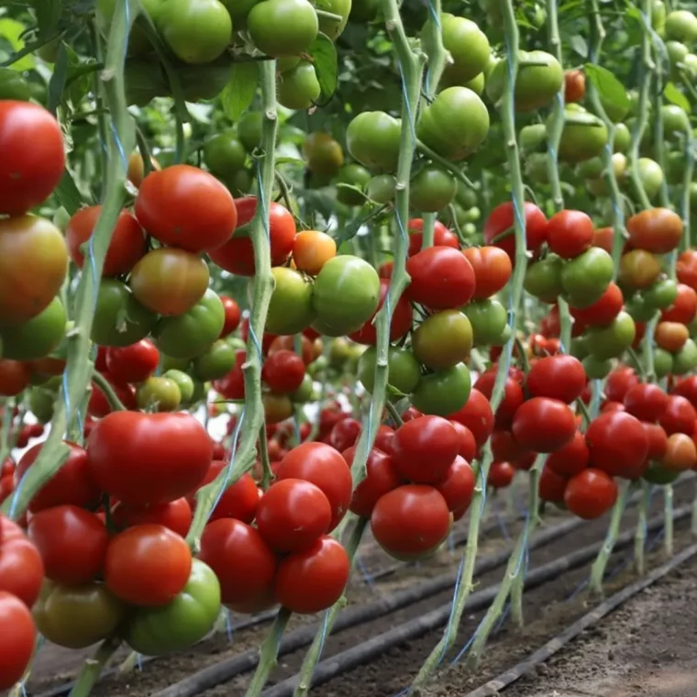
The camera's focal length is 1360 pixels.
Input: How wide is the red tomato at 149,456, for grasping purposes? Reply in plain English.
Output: I'd put it at 0.087 m.
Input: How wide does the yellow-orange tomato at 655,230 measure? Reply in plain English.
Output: It measures about 0.071 m.
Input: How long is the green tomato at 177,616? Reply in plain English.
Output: Around 0.078 m, longest side.
